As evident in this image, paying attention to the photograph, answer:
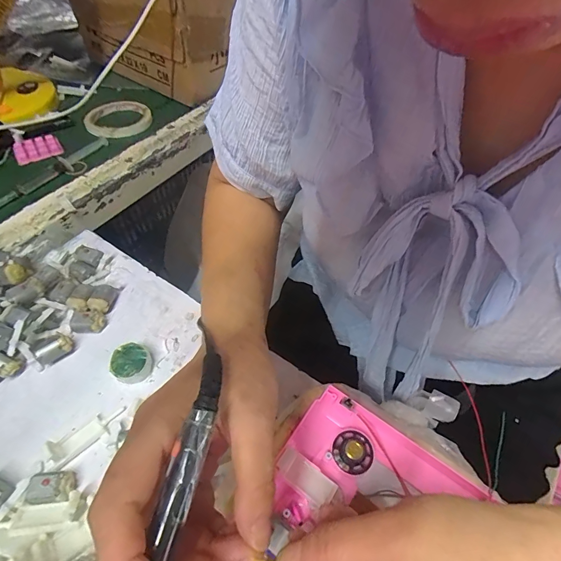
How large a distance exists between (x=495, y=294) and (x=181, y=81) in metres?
0.582

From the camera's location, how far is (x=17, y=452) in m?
0.278

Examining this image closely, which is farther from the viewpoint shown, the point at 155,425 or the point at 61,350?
the point at 61,350

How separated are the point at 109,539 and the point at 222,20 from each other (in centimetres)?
66.9

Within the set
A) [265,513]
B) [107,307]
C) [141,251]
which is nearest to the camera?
[265,513]

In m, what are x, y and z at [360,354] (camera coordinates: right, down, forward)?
(0.084, 0.077, 0.373)

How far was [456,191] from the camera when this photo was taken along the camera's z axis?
0.645 ft

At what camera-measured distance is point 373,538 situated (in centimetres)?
15.3

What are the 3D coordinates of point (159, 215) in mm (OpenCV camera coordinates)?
(-356, -191, 1048)

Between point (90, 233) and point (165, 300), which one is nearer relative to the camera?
point (165, 300)

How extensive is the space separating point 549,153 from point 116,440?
0.331 m

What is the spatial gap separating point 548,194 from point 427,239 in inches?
2.84

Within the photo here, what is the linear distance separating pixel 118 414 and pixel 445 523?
0.822 feet

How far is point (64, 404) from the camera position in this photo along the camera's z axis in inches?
11.85

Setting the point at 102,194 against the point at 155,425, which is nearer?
the point at 155,425

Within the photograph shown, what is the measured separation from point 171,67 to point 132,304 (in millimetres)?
425

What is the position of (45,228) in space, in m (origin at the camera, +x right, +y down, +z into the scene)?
(-0.271, -0.060, 0.411)

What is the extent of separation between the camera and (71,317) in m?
0.340

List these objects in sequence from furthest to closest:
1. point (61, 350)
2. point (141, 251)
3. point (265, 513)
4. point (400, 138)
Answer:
point (141, 251), point (61, 350), point (400, 138), point (265, 513)

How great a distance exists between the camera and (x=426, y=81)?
7.23 inches

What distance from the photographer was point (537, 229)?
0.634ft

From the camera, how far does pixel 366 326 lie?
35.8 centimetres

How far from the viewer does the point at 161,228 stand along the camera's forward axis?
106.5cm
